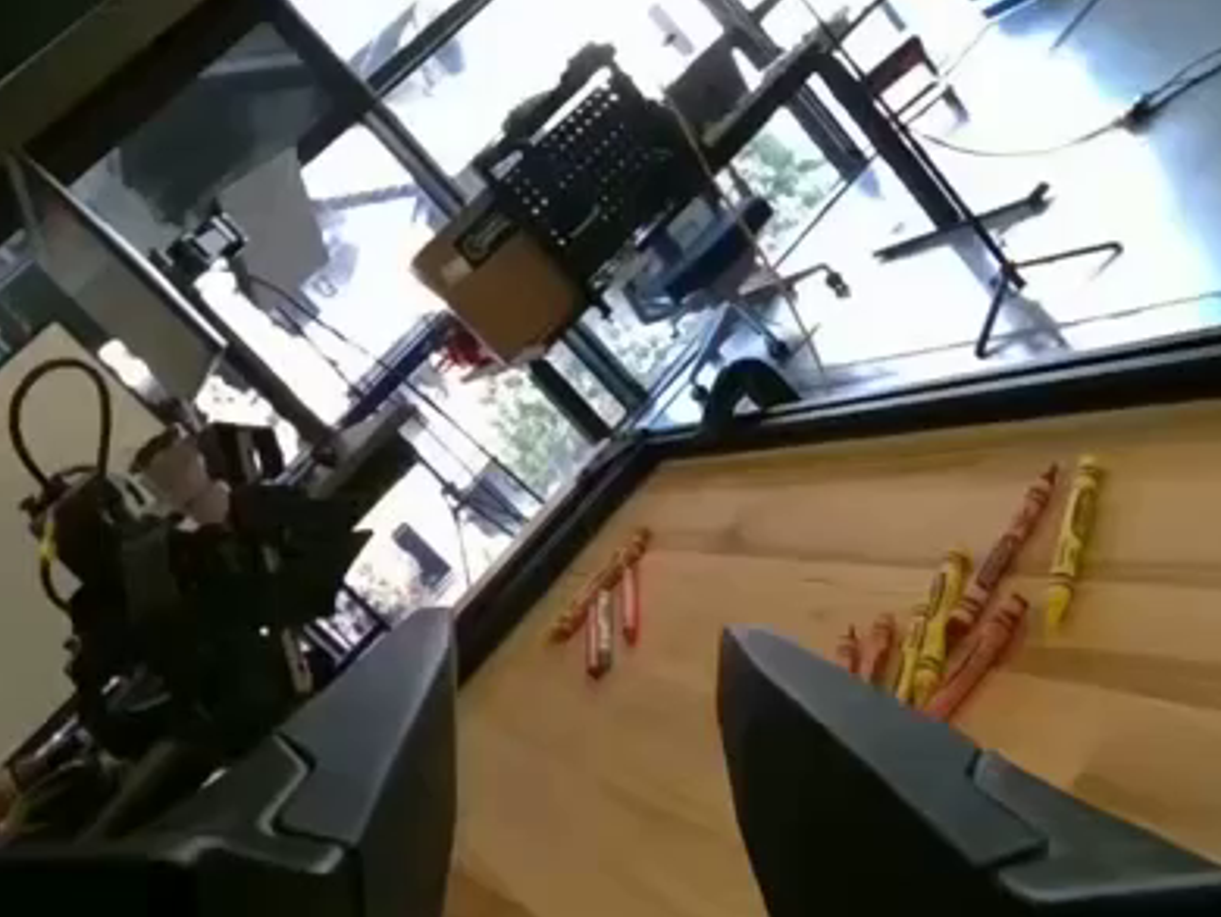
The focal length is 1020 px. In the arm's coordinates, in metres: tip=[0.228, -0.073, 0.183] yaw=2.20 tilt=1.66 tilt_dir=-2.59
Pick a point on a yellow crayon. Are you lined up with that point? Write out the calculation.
Yellow crayon: pixel (1078, 521)
Going straight down, the gripper lands: below the image
Offset right in the image: about 0.109 m
Offset up in the image: about 0.278 m
Image right, in the arm's axes = (cos(yaw), sin(yaw)) = (cos(2.20), sin(2.20)) = (-0.589, 0.808)
Image up, in the arm's axes = (-sin(yaw), cos(yaw)) = (-0.808, -0.589)
Move = offset right * image right + offset up * image up = 0.109 * (-0.589, 0.808) + 0.278 * (-0.808, -0.589) = (-0.289, -0.076) m
Goal = tip + move = (0.228, -0.073) + (-0.289, -0.076) = (-0.061, -0.149) m
Length of the move = sqrt((-0.289)^2 + (-0.076)^2) = 0.299 m
Lined up (within 0.02 m)? 0.299 >= 0.02, so no
